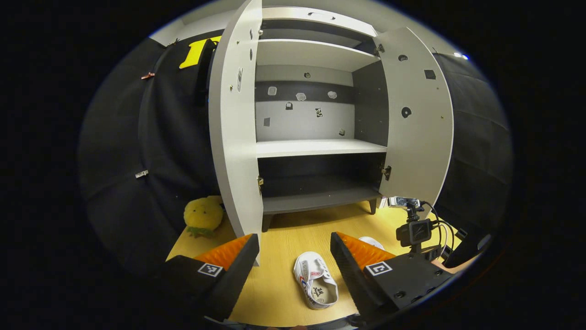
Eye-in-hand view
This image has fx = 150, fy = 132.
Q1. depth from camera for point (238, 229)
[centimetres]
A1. 18.7 centimetres

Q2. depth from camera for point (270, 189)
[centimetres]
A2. 56.0 centimetres

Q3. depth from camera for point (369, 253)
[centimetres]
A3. 8.8 centimetres

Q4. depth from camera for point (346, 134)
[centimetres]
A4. 70.5 centimetres

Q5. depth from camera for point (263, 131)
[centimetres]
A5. 64.4 centimetres

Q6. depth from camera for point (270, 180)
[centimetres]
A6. 64.4 centimetres

